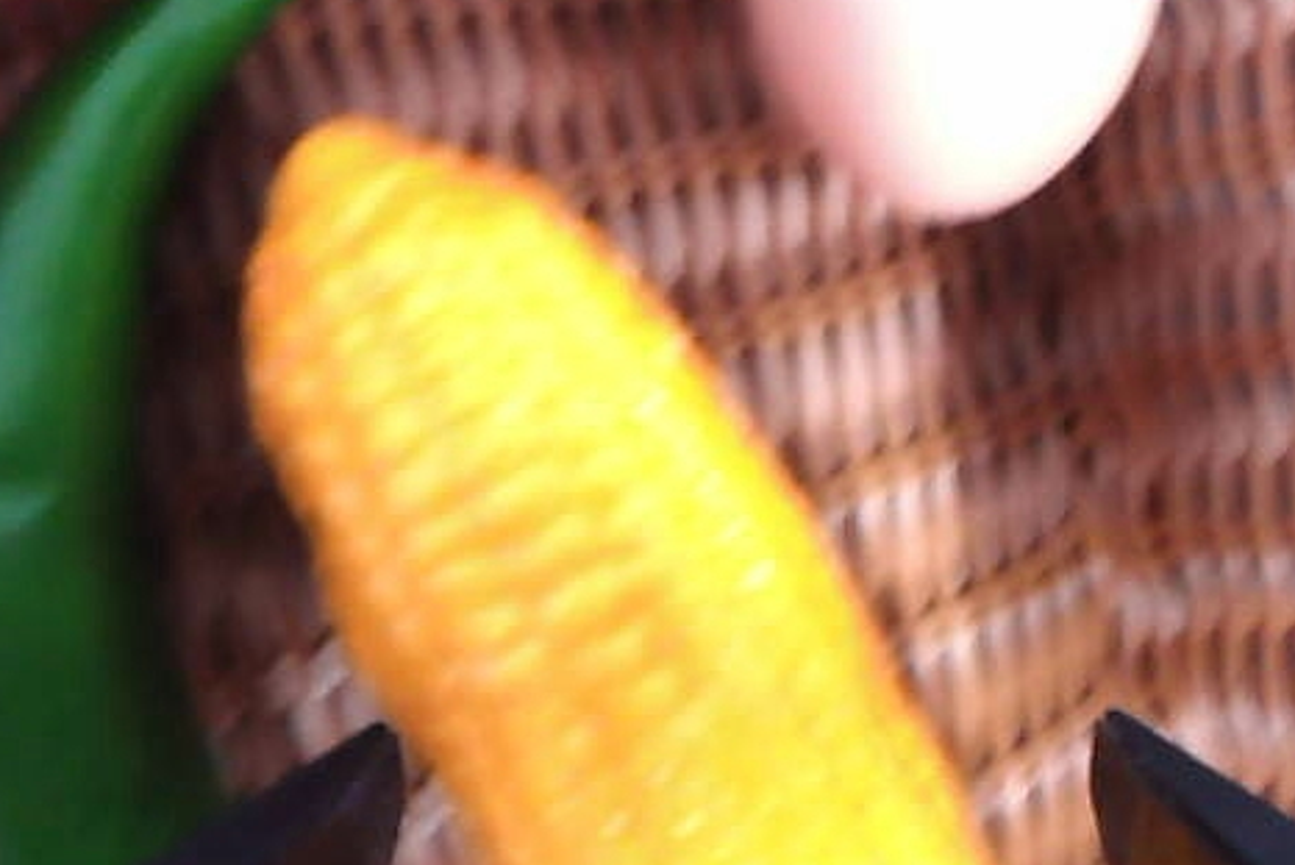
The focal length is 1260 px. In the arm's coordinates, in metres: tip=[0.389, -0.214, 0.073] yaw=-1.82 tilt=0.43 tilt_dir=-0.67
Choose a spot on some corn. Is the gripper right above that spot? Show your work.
Corn: pixel (651, 702)
Spot straight below the gripper: (761, 753)
Offset right in the image: about -0.011 m
Offset up in the image: about 0.007 m
Image right, in the arm's axes = (cos(yaw), sin(yaw)) = (cos(-1.82), sin(-1.82)) = (-0.247, -0.969)
Image up, in the arm's axes = (-sin(yaw), cos(yaw)) = (0.969, -0.247)
Move = offset right * image right + offset up * image up = -0.011 * (-0.247, -0.969) + 0.007 * (0.969, -0.247) = (0.009, 0.009) m
Target = tip + move = (0.389, -0.214) + (0.009, 0.009) = (0.398, -0.205) m
Length of the move = sqrt(0.009^2 + 0.009^2) = 0.013 m
Lined up (within 0.02 m)? 0.013 < 0.02, so yes
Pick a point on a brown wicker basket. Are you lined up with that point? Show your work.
Brown wicker basket: pixel (1288, 504)
Spot straight below the gripper: (761, 753)
Offset right in the image: about 0.063 m
Offset up in the image: about 0.024 m
Image right, in the arm's axes = (cos(yaw), sin(yaw)) = (cos(-1.82), sin(-1.82)) = (-0.247, -0.969)
Image up, in the arm's axes = (-sin(yaw), cos(yaw)) = (0.969, -0.247)
Move = offset right * image right + offset up * image up = 0.063 * (-0.247, -0.969) + 0.024 * (0.969, -0.247) = (0.008, -0.067) m
Target = tip + move = (0.389, -0.214) + (0.008, -0.067) = (0.397, -0.281) m
Length of the move = sqrt(0.008^2 + (-0.067)^2) = 0.067 m
Lined up (within 0.02 m)? 0.067 >= 0.02, so no
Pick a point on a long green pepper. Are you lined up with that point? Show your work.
Long green pepper: pixel (37, 479)
Spot straight below the gripper: (761, 753)
Offset right in the image: about -0.067 m
Offset up in the image: about 0.027 m
Image right, in the arm's axes = (cos(yaw), sin(yaw)) = (cos(-1.82), sin(-1.82)) = (-0.247, -0.969)
Image up, in the arm's axes = (-sin(yaw), cos(yaw)) = (0.969, -0.247)
Move = offset right * image right + offset up * image up = -0.067 * (-0.247, -0.969) + 0.027 * (0.969, -0.247) = (0.043, 0.058) m
Target = tip + move = (0.389, -0.214) + (0.043, 0.058) = (0.432, -0.156) m
Length of the move = sqrt(0.043^2 + 0.058^2) = 0.072 m
Lined up (within 0.02 m)? 0.072 >= 0.02, so no
